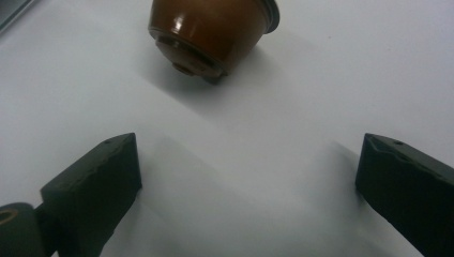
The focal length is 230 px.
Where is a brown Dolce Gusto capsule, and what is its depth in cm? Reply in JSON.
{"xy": [207, 31], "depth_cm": 8.0}
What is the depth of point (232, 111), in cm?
10.8
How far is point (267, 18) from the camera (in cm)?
8.8
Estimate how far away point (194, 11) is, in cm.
7.8
